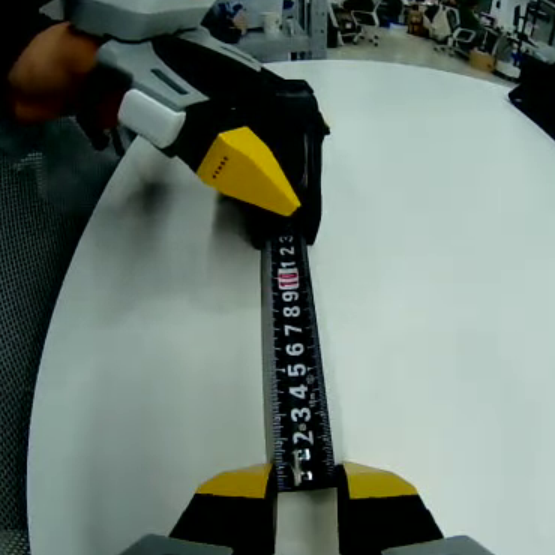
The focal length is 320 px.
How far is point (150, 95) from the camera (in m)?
0.11
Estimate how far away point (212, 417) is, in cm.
13.7
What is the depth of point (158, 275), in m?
0.18
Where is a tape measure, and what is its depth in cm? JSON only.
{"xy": [303, 456], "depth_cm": 11.6}
